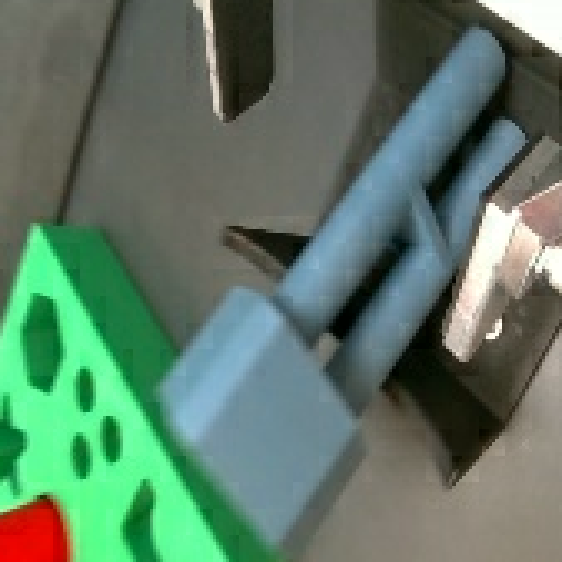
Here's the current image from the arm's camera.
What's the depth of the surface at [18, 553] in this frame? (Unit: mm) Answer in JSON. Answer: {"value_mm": 311}
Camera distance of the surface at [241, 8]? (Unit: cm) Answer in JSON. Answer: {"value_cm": 15.9}
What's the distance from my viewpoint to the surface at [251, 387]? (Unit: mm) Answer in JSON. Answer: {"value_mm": 156}
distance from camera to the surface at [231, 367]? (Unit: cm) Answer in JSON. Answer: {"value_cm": 15.7}
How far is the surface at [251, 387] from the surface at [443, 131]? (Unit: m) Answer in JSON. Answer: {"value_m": 0.094}
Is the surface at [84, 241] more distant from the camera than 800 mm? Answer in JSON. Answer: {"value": false}
